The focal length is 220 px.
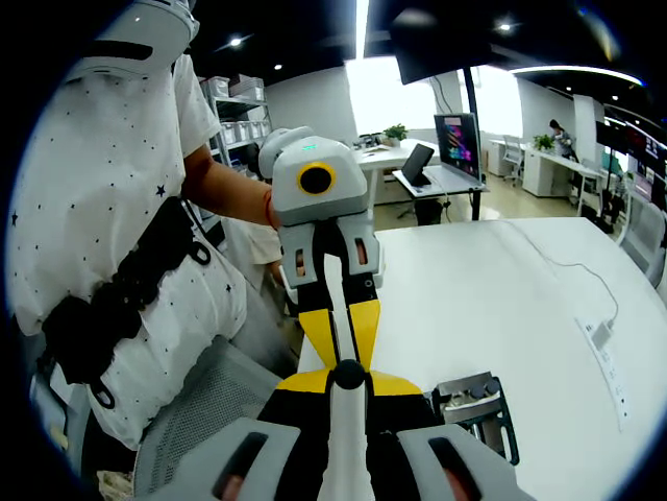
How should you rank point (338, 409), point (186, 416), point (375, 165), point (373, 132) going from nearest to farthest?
point (186, 416) < point (338, 409) < point (375, 165) < point (373, 132)

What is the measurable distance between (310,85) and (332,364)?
4.495m

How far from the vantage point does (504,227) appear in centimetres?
55.5

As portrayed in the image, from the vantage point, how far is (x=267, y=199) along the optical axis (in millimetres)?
273

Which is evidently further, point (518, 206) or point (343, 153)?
point (518, 206)

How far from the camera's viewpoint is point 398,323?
377 mm

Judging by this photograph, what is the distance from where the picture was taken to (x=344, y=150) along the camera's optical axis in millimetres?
142

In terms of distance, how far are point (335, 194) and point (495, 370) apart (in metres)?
0.335

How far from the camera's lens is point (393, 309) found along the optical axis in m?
0.406

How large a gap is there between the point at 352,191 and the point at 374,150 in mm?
2575

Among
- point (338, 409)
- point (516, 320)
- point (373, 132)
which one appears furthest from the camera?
point (373, 132)

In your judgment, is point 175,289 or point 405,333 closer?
point 175,289

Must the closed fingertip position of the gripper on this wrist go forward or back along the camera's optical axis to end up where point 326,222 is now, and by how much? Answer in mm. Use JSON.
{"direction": "forward", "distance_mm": 63}

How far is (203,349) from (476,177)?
80.2 cm

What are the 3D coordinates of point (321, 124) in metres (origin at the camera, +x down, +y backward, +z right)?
(-2.618, -3.539, -0.398)

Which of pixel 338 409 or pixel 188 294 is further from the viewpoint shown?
pixel 338 409

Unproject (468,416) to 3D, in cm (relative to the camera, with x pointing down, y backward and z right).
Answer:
(17.7, -18.2, 14.7)

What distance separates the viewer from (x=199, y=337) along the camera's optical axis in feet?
0.645

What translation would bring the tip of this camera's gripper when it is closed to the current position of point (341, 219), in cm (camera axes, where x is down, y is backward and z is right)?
(-10.0, -6.0, -0.5)

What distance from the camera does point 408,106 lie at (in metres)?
3.145

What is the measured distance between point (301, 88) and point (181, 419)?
4.566 metres

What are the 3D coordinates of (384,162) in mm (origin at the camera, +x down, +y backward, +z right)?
(-893, -1763, 359)

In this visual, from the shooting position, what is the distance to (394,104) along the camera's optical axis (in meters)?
3.161

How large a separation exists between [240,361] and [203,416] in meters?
0.100

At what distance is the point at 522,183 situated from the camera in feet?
8.196

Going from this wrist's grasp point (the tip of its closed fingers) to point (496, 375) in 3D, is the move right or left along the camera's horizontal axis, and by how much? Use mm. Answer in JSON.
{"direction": "right", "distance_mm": 229}

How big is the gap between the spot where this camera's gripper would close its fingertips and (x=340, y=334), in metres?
0.264
